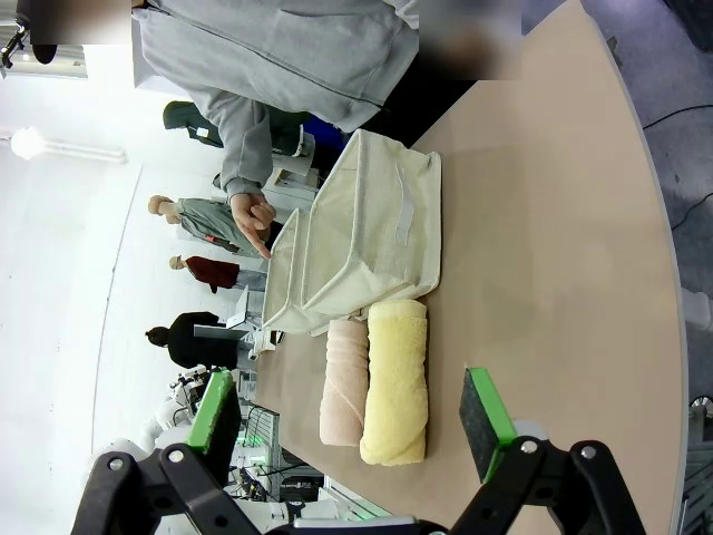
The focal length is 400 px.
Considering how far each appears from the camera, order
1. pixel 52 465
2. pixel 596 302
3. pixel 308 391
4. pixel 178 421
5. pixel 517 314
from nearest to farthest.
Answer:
pixel 596 302 < pixel 517 314 < pixel 308 391 < pixel 178 421 < pixel 52 465

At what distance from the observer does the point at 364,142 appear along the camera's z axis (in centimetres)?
53.9

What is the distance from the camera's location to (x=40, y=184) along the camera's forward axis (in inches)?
167.18

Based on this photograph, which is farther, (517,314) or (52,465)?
(52,465)

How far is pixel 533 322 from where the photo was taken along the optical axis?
364mm

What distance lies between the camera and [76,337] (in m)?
3.937

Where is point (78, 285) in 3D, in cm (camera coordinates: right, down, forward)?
(-341.7, 13.0, 415.2)

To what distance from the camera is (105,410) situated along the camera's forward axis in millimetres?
3811

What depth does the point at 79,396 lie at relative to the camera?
3.714 m

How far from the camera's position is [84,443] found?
3548mm

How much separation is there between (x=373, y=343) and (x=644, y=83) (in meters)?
1.247

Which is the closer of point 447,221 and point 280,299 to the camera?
point 447,221

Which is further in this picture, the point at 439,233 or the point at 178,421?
the point at 178,421

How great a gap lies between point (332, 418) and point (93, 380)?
4518mm

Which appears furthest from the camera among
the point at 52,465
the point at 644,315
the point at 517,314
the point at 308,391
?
the point at 52,465

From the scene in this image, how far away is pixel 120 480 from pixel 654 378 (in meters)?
0.315

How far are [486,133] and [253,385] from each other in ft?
9.828

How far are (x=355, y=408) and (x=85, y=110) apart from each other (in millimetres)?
5170

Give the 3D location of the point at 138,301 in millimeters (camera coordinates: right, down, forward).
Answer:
(-2673, 321, 4461)

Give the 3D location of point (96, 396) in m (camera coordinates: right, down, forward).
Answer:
(-2.982, 1.381, 3.819)

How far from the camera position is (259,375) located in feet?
9.522

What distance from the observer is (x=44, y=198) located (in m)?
4.230

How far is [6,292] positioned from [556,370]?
557.7cm
